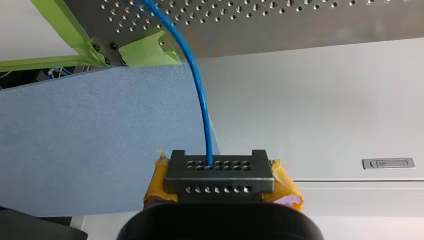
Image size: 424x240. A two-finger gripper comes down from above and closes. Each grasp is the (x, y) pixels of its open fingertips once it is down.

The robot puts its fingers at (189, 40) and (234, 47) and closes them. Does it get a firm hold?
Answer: No

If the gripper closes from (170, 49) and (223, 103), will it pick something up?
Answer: Yes

